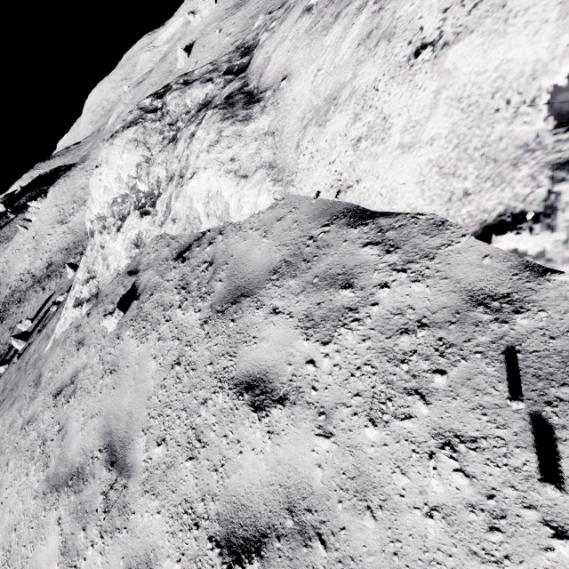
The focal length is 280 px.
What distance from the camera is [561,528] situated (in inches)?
48.3

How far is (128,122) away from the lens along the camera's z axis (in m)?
7.92

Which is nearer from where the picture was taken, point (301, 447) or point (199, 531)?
point (301, 447)

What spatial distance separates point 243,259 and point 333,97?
219 cm

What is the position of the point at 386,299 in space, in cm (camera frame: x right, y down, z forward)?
(77, 11, 215)

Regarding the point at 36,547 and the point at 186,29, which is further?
the point at 186,29

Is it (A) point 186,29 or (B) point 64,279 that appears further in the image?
(A) point 186,29

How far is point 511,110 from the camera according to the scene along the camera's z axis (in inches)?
75.2

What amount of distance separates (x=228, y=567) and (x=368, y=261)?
254 centimetres

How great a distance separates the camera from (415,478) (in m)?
1.61

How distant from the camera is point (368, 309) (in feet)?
7.23

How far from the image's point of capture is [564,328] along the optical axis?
148 cm

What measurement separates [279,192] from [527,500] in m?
3.49

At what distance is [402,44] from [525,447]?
10.8 ft

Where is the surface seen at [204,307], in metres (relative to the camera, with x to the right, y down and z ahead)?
(-1.04, 0.29, 3.67)

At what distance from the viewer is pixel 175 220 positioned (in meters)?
5.83

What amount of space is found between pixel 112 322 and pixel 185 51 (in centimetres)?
6824

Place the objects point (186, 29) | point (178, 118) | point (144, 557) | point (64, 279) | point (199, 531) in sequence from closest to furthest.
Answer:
point (199, 531), point (144, 557), point (178, 118), point (64, 279), point (186, 29)

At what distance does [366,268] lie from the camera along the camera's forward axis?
7.82ft

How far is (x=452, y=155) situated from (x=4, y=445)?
10.5 metres

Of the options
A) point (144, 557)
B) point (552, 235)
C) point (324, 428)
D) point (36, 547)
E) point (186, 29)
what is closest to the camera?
point (552, 235)

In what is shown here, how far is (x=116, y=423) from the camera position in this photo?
3.84 meters

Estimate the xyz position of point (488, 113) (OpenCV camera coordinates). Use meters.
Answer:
(1.43, -1.20, 2.00)
